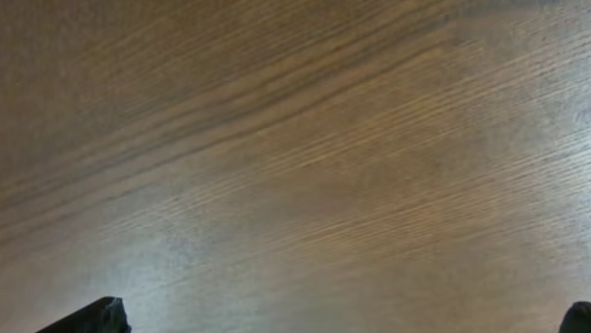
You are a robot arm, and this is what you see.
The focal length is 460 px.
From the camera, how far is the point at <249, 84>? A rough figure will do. ~23cm.
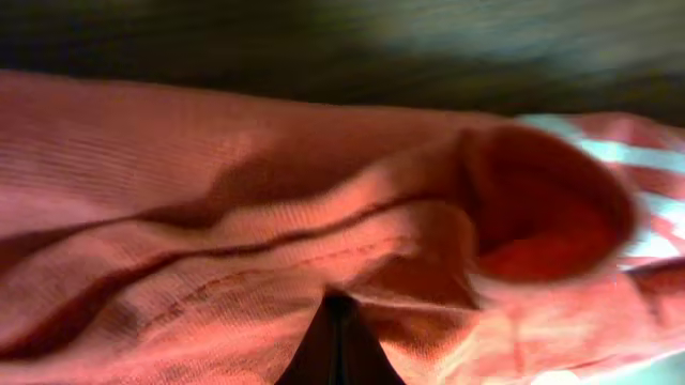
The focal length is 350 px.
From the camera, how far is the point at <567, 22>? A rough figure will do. ~8cm.
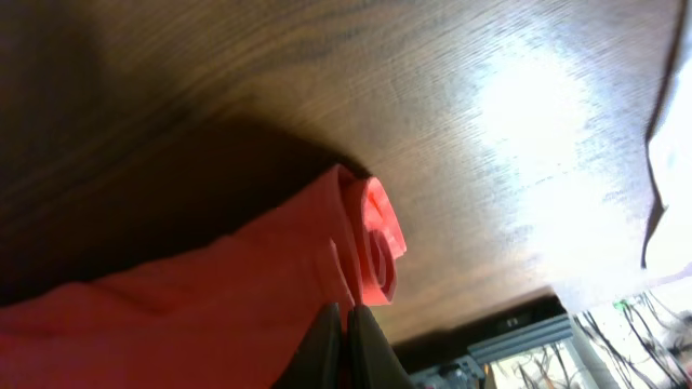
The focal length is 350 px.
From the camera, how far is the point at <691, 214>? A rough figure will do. ~28cm.
